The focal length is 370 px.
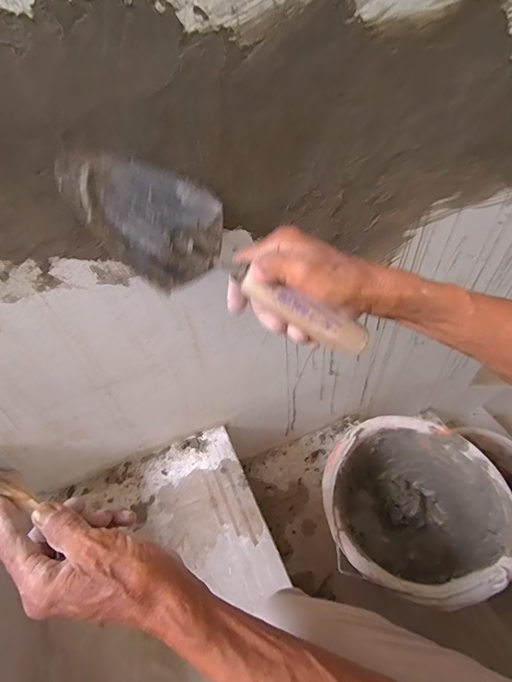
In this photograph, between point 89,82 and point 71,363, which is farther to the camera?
point 71,363

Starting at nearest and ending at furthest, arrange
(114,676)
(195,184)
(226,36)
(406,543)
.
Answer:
(226,36)
(195,184)
(114,676)
(406,543)

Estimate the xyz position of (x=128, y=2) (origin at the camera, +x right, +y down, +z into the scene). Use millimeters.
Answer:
(-76, -201, 221)

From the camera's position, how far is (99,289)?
0.349m

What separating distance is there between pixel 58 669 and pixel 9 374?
0.313m

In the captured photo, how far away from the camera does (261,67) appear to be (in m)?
0.275

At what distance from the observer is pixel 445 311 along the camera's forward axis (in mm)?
292

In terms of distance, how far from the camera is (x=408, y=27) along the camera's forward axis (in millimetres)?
293

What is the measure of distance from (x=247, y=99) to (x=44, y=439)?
0.429 meters

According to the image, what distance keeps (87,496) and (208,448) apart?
7.12 inches

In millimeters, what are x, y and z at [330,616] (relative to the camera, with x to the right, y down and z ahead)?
(69, 254, 343)

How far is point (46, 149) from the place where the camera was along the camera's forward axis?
25.7 centimetres

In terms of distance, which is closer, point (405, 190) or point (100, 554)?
point (100, 554)

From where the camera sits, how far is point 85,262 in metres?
0.327

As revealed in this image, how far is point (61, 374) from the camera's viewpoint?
40.5cm

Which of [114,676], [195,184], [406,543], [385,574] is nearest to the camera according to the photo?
[195,184]

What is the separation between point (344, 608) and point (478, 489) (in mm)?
323

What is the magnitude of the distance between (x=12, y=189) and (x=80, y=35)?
0.361 ft

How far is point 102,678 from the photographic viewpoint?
393 mm

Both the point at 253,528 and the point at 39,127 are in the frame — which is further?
the point at 253,528

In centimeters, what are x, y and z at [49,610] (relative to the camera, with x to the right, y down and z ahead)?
(-13.0, 17.1, 23.5)

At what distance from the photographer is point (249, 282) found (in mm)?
302

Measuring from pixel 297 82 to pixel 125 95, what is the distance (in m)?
0.133
